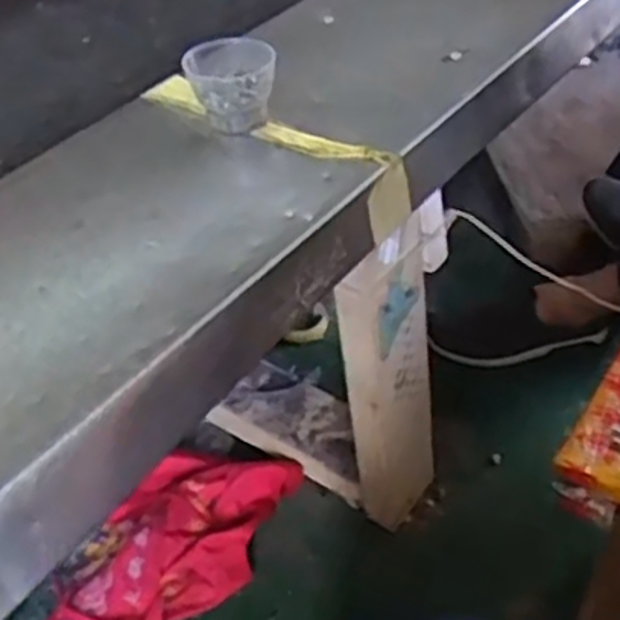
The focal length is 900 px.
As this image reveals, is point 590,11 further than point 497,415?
No

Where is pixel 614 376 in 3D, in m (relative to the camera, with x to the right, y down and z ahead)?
(0.260, 0.057, 0.759)

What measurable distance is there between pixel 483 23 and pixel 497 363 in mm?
734

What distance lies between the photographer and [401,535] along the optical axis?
1.205 meters

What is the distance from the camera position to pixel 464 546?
3.951 feet

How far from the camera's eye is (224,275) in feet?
1.774

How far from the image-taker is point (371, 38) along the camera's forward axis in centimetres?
74.7

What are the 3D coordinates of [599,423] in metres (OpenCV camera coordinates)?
(0.234, 0.091, 0.722)

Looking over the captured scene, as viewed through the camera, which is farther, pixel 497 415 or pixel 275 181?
pixel 497 415

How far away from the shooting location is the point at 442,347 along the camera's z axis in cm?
141.2

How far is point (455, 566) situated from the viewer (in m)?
1.192

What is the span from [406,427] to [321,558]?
0.767 ft

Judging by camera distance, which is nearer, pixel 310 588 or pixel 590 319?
pixel 310 588

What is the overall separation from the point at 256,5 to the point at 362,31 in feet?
0.693

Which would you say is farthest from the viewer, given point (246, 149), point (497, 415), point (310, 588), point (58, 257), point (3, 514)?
point (497, 415)

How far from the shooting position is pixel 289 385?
4.269ft

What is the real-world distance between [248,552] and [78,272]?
0.723 m

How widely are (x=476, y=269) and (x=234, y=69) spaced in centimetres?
78.4

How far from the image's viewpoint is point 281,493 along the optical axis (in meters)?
1.241

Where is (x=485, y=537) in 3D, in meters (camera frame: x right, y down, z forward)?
(0.233, 0.298, 1.210)

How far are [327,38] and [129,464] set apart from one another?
16.02 inches

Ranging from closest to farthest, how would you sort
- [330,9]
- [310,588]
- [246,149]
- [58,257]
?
[58,257], [246,149], [330,9], [310,588]

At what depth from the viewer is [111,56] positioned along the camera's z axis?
2.754 feet
